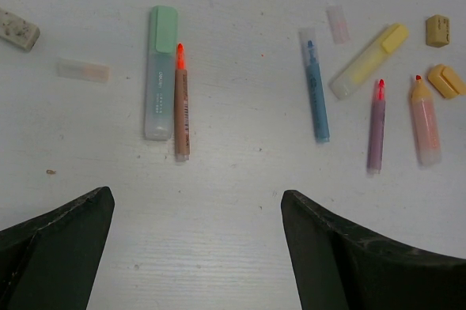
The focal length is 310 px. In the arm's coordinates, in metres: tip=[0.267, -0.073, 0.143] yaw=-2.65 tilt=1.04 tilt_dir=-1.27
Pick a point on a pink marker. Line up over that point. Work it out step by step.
Pink marker: pixel (379, 99)
Spot straight below the gripper: (156, 197)
Gap right in the image ≈ 0.237 m
Gap up in the image ≈ 0.107 m
Image right, in the arm's axes = (cos(yaw), sin(yaw)) = (cos(-2.65), sin(-2.65)) = (-0.882, -0.472)
Image up, in the arm's axes = (-sin(yaw), cos(yaw)) = (0.472, -0.882)
Move = gap right * image right + gap up * image up = 0.237 * (-0.882, -0.472) + 0.107 * (0.472, -0.882) = (-0.159, -0.206) m
New position = tip + move = (0.267, -0.073) + (-0.159, -0.206) = (0.108, -0.279) m
Length of the move = sqrt((-0.159)^2 + (-0.206)^2) = 0.260 m
Lined up before moving (within 0.02 m)? 0.260 >= 0.02, so no
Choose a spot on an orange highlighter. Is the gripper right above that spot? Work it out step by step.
Orange highlighter: pixel (182, 126)
Spot straight below the gripper: (156, 197)
Gap right in the image ≈ 0.020 m
Gap up in the image ≈ 0.062 m
Image right, in the arm's axes = (cos(yaw), sin(yaw)) = (cos(-2.65), sin(-2.65)) = (-0.882, -0.472)
Image up, in the arm's axes = (-sin(yaw), cos(yaw)) = (0.472, -0.882)
Move = gap right * image right + gap up * image up = 0.020 * (-0.882, -0.472) + 0.062 * (0.472, -0.882) = (0.012, -0.064) m
New position = tip + move = (0.267, -0.073) + (0.012, -0.064) = (0.279, -0.137) m
Length of the move = sqrt(0.012^2 + (-0.064)^2) = 0.065 m
Lined up (within 0.02 m)? 0.065 >= 0.02, so no
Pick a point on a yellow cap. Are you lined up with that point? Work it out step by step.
Yellow cap: pixel (444, 78)
Spot straight below the gripper: (156, 197)
Gap right in the image ≈ 0.324 m
Gap up in the image ≈ 0.136 m
Image right, in the arm's axes = (cos(yaw), sin(yaw)) = (cos(-2.65), sin(-2.65)) = (-0.882, -0.472)
Image up, in the arm's axes = (-sin(yaw), cos(yaw)) = (0.472, -0.882)
Move = gap right * image right + gap up * image up = 0.324 * (-0.882, -0.472) + 0.136 * (0.472, -0.882) = (-0.222, -0.273) m
New position = tip + move = (0.267, -0.073) + (-0.222, -0.273) = (0.045, -0.346) m
Length of the move = sqrt((-0.222)^2 + (-0.273)^2) = 0.352 m
Lined up (within 0.02 m)? 0.352 >= 0.02, so no
